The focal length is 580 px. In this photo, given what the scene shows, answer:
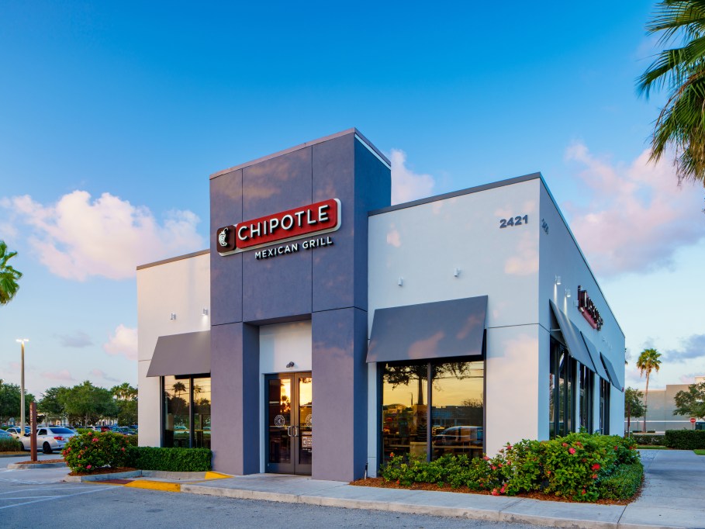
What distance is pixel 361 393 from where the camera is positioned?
13.6m

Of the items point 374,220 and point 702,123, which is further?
point 374,220

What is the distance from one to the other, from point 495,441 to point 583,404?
28.5 feet

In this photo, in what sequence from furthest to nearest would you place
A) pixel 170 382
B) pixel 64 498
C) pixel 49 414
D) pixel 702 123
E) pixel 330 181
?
pixel 49 414 → pixel 170 382 → pixel 330 181 → pixel 64 498 → pixel 702 123

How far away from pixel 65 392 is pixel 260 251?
206 ft

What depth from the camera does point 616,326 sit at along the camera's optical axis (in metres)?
32.8

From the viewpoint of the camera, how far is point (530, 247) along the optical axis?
489 inches

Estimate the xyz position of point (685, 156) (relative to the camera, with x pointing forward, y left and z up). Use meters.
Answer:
(10.76, -6.14, 2.00)

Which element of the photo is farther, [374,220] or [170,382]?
[170,382]

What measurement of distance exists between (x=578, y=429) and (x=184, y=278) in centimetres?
1283

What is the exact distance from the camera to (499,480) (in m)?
11.3

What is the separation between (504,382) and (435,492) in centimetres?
271

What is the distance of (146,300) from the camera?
19.1 meters

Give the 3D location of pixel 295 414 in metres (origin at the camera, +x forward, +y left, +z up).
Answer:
(15.03, 1.50, -3.92)

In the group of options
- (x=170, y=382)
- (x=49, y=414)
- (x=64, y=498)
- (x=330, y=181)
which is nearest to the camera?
(x=64, y=498)

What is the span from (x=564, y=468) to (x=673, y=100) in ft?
22.6

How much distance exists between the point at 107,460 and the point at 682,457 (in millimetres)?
20078

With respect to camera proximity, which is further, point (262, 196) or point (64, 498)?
point (262, 196)

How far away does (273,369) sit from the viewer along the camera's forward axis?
15617mm

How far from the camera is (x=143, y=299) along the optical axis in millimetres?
19287

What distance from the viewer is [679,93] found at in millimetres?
10398

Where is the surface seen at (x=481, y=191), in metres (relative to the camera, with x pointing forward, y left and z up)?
(13.20, -2.93, 1.67)

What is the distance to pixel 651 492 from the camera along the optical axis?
11.3 m
